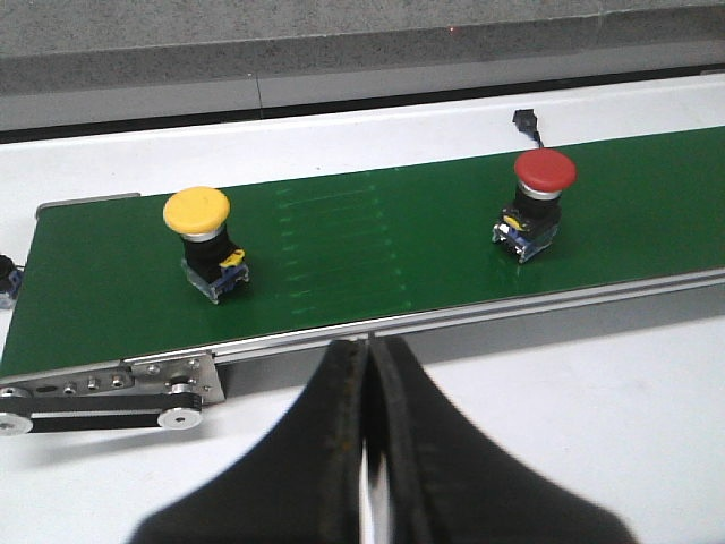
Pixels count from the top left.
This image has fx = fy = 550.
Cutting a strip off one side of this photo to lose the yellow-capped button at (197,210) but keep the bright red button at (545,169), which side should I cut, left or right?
left
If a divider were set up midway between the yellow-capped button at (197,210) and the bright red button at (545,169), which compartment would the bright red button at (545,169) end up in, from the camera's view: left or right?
right
